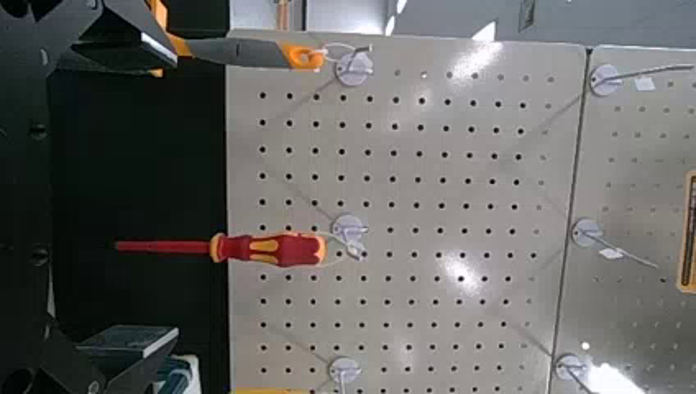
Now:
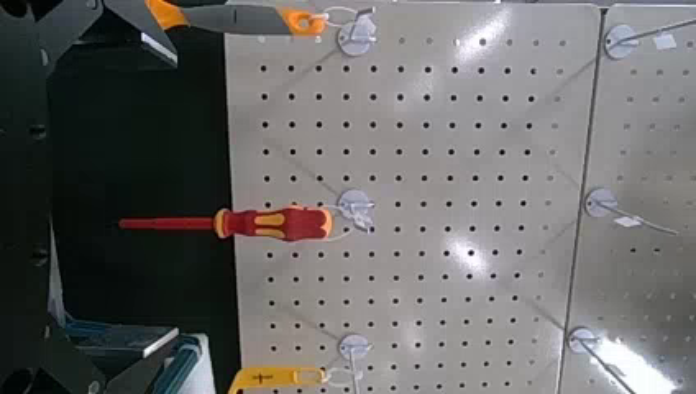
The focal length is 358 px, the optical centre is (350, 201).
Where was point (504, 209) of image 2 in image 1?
[494, 236]
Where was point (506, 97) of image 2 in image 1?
[496, 129]
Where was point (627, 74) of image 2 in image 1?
[612, 111]
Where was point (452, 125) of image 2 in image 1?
[444, 155]
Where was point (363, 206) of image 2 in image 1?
[357, 230]
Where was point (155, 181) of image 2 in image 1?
[151, 201]
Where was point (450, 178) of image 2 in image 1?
[442, 205]
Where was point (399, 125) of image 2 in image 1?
[393, 153]
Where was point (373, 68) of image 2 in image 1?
[369, 98]
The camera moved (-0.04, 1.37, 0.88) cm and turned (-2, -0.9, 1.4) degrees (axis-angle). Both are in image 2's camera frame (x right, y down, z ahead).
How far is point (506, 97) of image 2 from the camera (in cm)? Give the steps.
In image 1: (496, 129)
Lens distortion: small
With the camera's turn undone = (496, 129) rotated by (2, 0.9, -1.4) degrees = (502, 112)
Parallax in y = 112 - 97 = 15 px
Pixels from centre = 112 - 201 = -89 px
Depth = (focal length * move down - pixels from centre * move ahead) / parallax = (358 * 1.37 - (-89) * 0.88) / 15 = (490.46 - (-78.32)) / 15 = 568.78 / 15 = 37.9 cm
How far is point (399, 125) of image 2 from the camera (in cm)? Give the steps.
In image 1: (393, 153)
Lens distortion: small
With the camera's turn undone = (393, 153) rotated by (2, 0.9, -1.4) degrees = (398, 139)
Parallax in y = 139 - 125 = 14 px
Pixels from centre = 139 - 201 = -62 px
Depth = (focal length * move down - pixels from centre * move ahead) / parallax = (358 * 1.37 - (-62) * 0.88) / 14 = (490.46 - (-54.56)) / 14 = 545.02 / 14 = 38.9 cm
